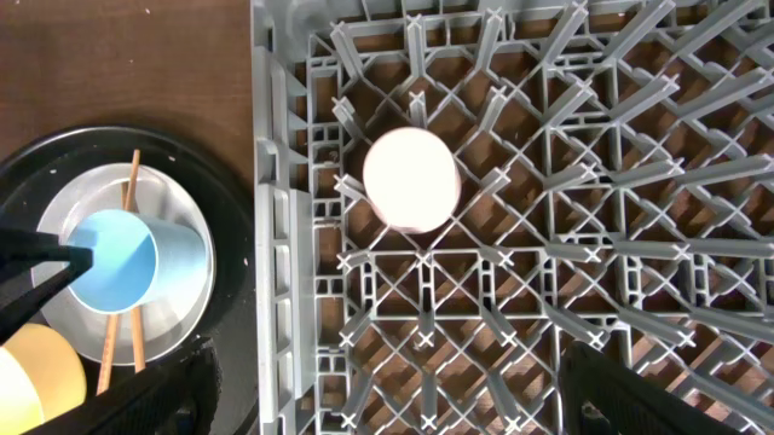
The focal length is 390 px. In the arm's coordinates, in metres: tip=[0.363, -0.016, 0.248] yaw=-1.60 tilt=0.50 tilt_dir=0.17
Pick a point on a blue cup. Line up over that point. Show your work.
Blue cup: at (109, 288)
Spot straight below the gripper: (415, 276)
Offset right in the image ≈ -0.233 m
Offset up in the image ≈ -0.008 m
Image right, in the arm's axes = (cos(yaw), sin(yaw)) = (cos(-1.60), sin(-1.60)) = (-0.029, -1.000)
Image up, in the arm's axes = (-sin(yaw), cos(yaw)) = (1.000, -0.029)
Move = offset right · image right + offset up · image up = -0.233 · (-0.029, -1.000) + (-0.008) · (1.000, -0.029) = (-0.001, 0.233) m
New position = tip + move = (0.363, -0.016) + (-0.001, 0.233) = (0.362, 0.217) m
Distance to move = √((-0.001)² + 0.233²) = 0.233 m
Lined up already (within 0.02 m)? 0.233 ≥ 0.02, so no
